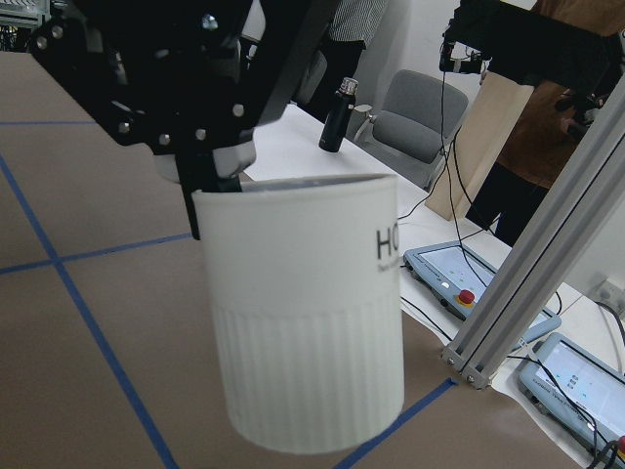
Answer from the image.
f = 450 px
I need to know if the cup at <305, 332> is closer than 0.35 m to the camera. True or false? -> True
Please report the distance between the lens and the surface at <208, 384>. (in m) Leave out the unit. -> 0.485
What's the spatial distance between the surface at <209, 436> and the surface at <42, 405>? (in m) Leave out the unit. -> 0.155
